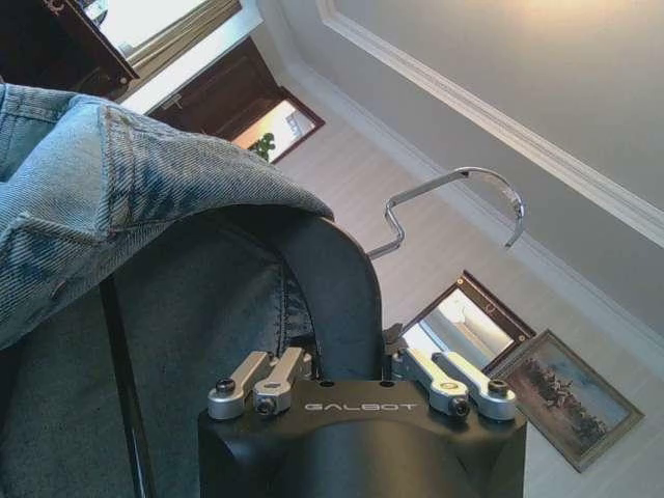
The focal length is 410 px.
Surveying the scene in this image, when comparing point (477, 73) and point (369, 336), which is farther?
point (477, 73)

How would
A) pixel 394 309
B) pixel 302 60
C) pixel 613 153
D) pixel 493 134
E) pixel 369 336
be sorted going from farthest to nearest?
1. pixel 302 60
2. pixel 394 309
3. pixel 493 134
4. pixel 613 153
5. pixel 369 336

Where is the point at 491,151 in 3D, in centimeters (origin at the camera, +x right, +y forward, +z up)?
(123.3, 303.4, 74.6)

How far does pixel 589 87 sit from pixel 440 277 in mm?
1884

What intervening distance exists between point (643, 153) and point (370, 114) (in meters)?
2.764

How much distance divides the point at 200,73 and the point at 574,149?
3.664 m

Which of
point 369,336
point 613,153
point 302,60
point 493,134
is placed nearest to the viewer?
point 369,336

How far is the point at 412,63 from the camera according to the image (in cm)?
322.8

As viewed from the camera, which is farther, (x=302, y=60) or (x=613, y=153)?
(x=302, y=60)

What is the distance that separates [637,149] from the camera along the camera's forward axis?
213.3 centimetres

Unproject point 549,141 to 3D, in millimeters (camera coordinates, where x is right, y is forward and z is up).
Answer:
(1453, 2633, 717)

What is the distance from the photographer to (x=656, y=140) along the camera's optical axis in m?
2.009

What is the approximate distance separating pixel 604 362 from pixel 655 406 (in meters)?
0.389

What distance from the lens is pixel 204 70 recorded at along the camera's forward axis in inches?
169.59

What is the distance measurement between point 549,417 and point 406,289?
56.89 inches

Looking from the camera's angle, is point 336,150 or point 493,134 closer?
point 493,134

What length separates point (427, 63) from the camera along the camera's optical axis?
3.107 meters

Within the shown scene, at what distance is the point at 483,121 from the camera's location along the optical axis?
2.892 metres

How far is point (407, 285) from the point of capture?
11.948 ft

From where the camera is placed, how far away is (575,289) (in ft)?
10.691

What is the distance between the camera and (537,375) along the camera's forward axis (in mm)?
3075

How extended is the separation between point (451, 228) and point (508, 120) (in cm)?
118.8

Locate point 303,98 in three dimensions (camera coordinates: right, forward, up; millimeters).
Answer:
(-285, 4891, 1851)
